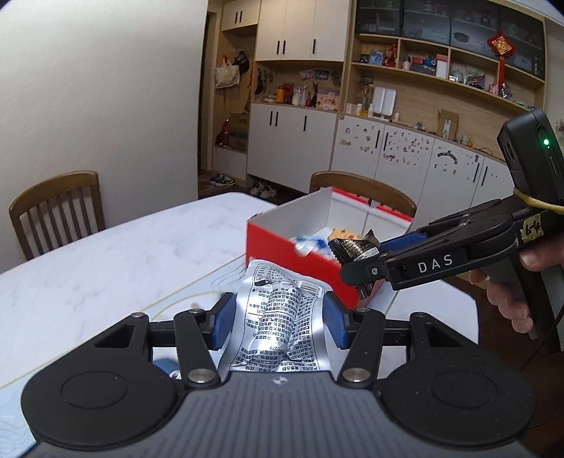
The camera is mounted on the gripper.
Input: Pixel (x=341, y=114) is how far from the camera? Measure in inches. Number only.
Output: 79.0
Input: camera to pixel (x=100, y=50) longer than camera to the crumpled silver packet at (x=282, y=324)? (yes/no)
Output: Yes
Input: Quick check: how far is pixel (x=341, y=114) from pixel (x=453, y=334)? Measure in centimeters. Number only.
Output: 224.5
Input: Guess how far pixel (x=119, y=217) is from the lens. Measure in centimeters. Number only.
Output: 114.5
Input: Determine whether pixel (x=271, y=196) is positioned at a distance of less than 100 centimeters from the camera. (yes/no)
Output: No
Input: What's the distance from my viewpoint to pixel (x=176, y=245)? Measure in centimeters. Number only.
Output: 53.0
